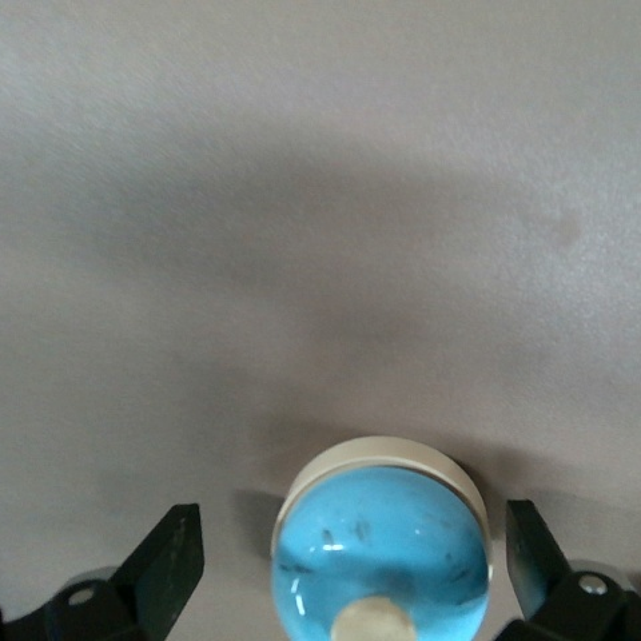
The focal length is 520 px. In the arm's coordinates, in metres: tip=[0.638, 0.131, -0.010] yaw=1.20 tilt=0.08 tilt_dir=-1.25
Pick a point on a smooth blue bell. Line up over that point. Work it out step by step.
Smooth blue bell: pixel (378, 541)
Going straight down, the gripper lands at: (353, 510)
Gap right in the picture ~ 0.011 m
Gap up in the picture ~ 0.014 m (measured in the arm's xy plane; from this camera angle, the point appears below the landing spot)
Picture right, in the arm's axes = (cos(yaw), sin(yaw)) = (cos(1.20), sin(1.20)) = (0.362, 0.932)
Picture up, in the arm's axes = (-sin(yaw), cos(yaw)) = (-0.932, 0.362)
Move = gap right * picture right + gap up * picture up = 0.011 * (0.362, 0.932) + 0.014 * (-0.932, 0.362) = (-0.009, 0.015) m
New position = tip + move = (0.638, 0.131) + (-0.009, 0.015) = (0.629, 0.146) m
Length of the move = sqrt((-0.009)**2 + 0.015**2) = 0.017 m
Lined up already (within 0.02 m)? 0.017 < 0.02, so yes
